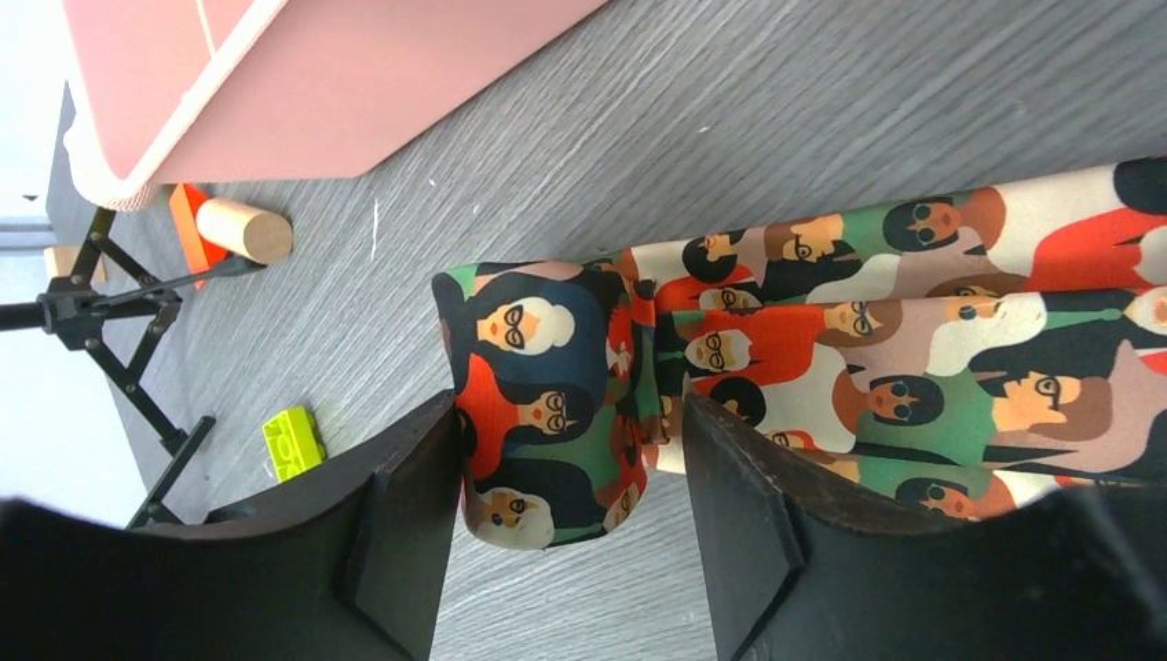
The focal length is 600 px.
If I pad the canvas so the wooden block @ x=204, y=254 ends up centred, which side needs the extra padding, left or right?
=> Left.
The wooden block @ x=204, y=254 sits toward which compass direction, west or east, if this photo was taken with the camera level and looking north?
=> West.
